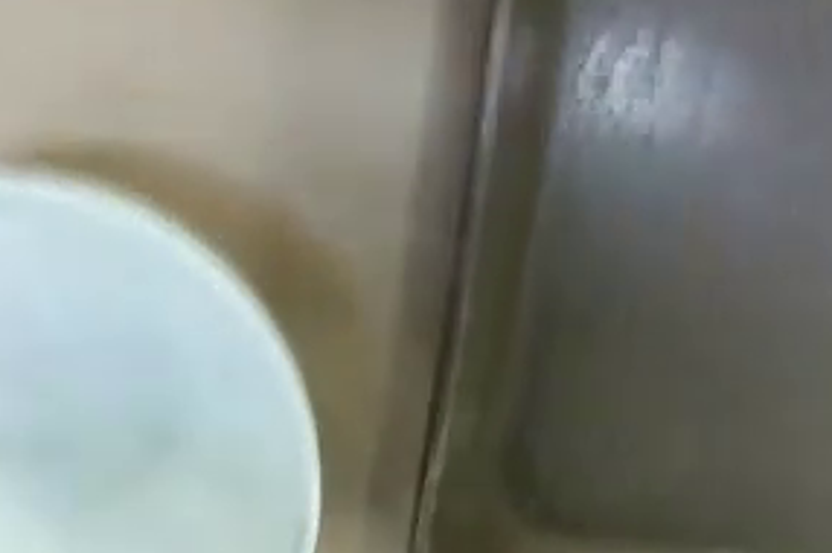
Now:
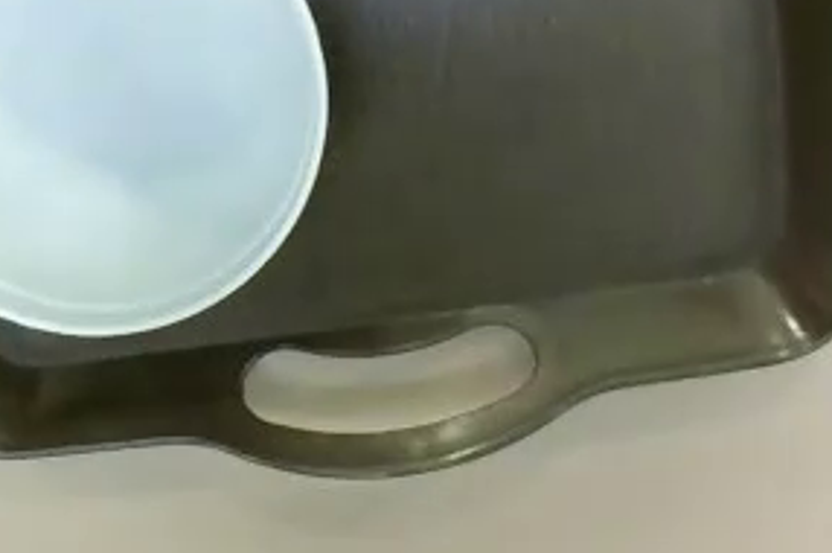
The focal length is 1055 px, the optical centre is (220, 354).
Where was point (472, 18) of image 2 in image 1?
out of view
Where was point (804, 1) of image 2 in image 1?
out of view
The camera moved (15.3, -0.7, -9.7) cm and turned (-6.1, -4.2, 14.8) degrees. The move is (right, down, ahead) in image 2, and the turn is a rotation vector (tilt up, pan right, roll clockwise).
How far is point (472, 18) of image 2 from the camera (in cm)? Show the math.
Same point in image 1: out of view, so can't triangulate
Estimated depth ~ 26.9 cm
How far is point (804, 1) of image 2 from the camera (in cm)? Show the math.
Same point in image 1: out of view, so can't triangulate
Estimated depth ~ 25.1 cm
